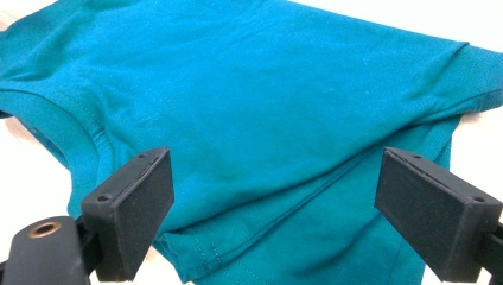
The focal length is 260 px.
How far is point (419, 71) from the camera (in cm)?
17.1
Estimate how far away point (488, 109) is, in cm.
15.9
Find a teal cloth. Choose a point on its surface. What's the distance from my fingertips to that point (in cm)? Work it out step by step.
Where the fingertips would meet: pixel (271, 157), depth ≈ 11.2 cm
Teal cloth: pixel (267, 119), depth ≈ 16.4 cm
Ahead = object depth - fingertip depth = 16.4 - 11.2 = 5.2 cm
Right of the fingertips ≈ 0.2 cm
Down from the fingertips ≈ -2.1 cm
Straight-line distance = √(ahead² + right² + down²) = √(5.2² + 0.2² + (-2.1)²) = 5.6 cm
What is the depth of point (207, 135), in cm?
16.1
